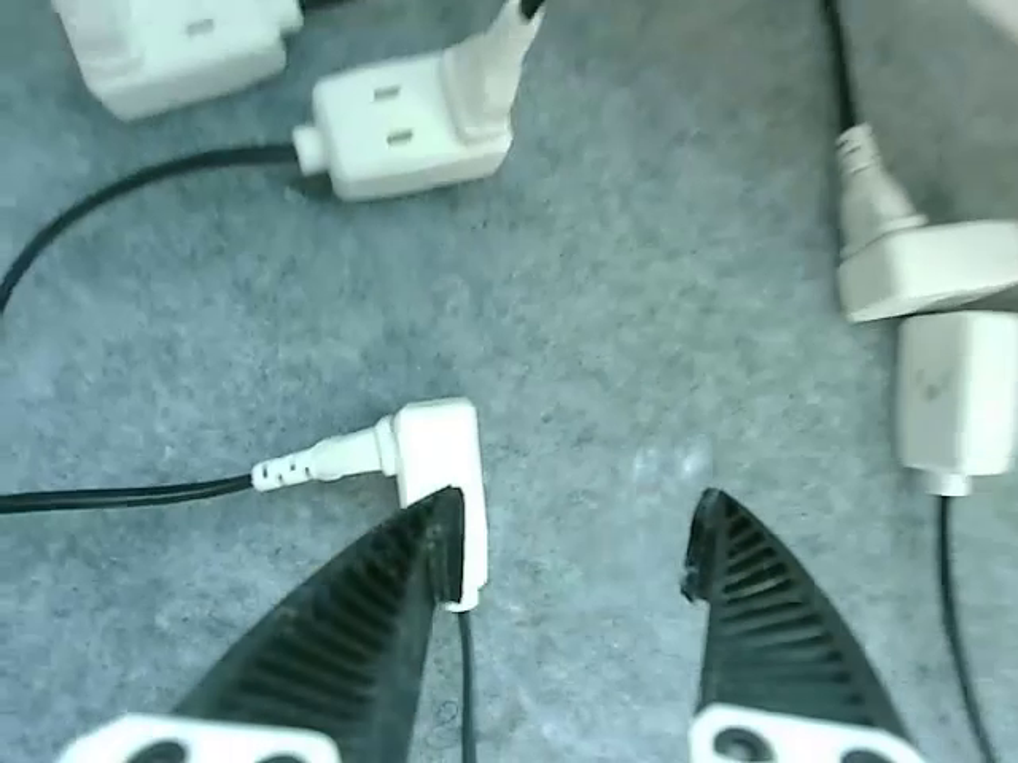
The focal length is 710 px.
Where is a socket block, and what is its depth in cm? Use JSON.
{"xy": [955, 399], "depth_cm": 22.4}
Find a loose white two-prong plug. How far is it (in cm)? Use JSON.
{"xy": [438, 461], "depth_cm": 19.0}
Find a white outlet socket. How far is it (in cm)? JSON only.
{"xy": [406, 142], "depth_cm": 19.2}
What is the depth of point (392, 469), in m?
0.194
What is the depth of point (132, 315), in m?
0.199
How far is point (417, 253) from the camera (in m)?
0.212
